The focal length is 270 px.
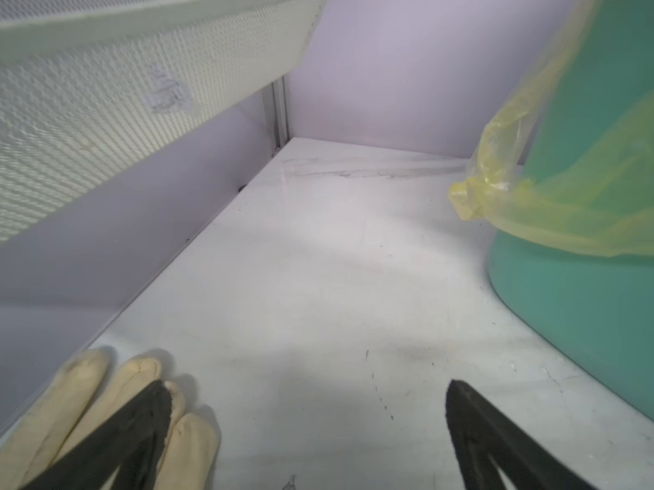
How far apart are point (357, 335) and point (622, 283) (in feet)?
0.49

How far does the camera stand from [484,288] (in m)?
0.24

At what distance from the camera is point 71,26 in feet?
0.23

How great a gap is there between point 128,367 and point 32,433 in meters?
0.06

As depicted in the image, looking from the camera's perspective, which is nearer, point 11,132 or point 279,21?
point 11,132

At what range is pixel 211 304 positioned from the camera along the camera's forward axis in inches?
9.25

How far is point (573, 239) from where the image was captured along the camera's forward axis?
0.485 ft

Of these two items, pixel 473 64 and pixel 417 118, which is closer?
pixel 473 64

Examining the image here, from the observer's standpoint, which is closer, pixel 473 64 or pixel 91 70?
pixel 91 70

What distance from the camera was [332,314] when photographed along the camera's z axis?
22.6cm

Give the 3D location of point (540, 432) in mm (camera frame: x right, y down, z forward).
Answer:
(121, 100, 167)

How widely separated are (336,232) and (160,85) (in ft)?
0.68

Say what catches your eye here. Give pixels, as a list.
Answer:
- mesh shelves (32,127)

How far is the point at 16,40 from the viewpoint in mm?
61

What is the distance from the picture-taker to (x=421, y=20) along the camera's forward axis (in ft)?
1.18

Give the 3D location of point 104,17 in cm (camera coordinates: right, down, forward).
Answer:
(-6.5, -6.2, 7.6)

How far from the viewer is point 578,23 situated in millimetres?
133
